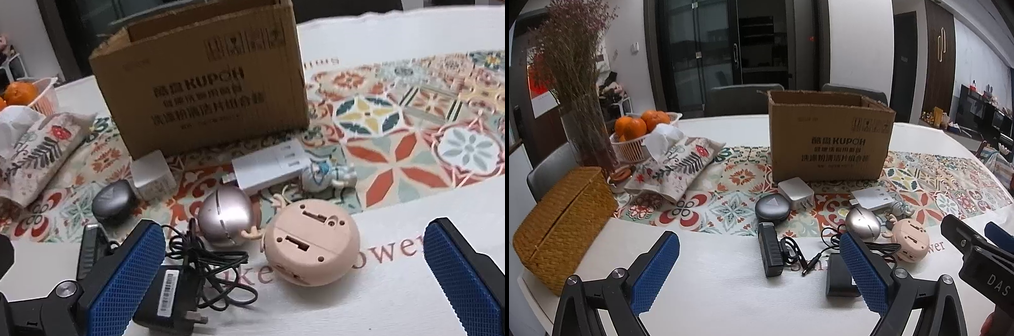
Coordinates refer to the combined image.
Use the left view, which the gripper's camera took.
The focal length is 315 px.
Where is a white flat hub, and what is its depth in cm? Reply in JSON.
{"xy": [271, 170], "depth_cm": 30.5}
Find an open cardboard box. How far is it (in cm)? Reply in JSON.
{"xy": [207, 81], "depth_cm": 32.2}
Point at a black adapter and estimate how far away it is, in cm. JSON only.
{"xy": [169, 301], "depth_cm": 18.3}
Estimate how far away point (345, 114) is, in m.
0.394
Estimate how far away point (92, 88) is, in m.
0.660
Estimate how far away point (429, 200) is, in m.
0.260
